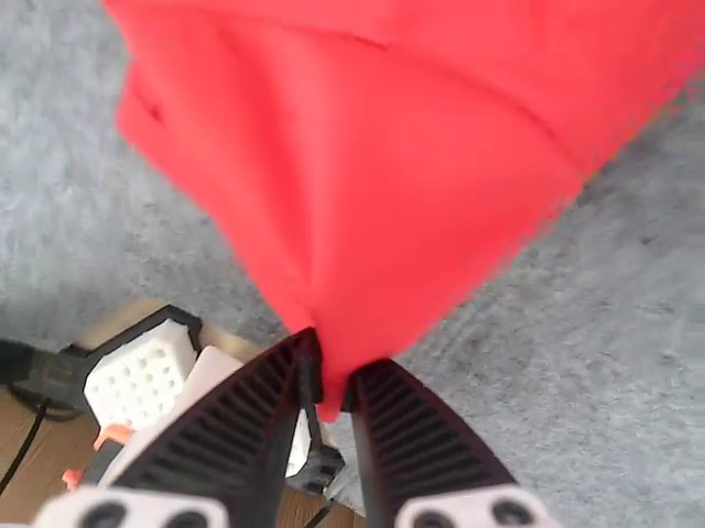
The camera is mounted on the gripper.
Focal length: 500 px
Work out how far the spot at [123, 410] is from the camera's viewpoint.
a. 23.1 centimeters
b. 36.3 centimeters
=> a
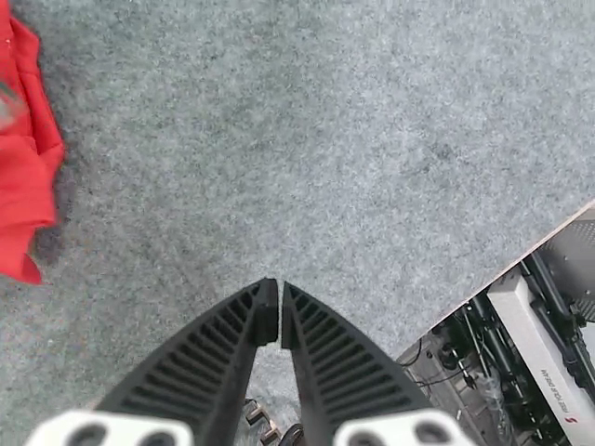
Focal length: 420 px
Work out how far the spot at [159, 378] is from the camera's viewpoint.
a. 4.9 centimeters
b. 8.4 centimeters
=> b
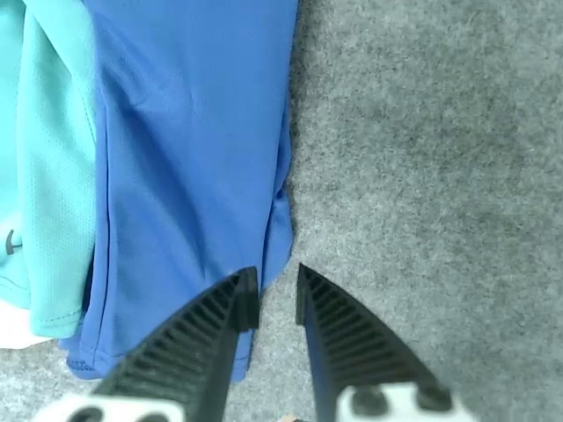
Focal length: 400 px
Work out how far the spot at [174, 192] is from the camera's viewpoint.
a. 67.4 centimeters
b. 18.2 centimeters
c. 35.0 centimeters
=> b
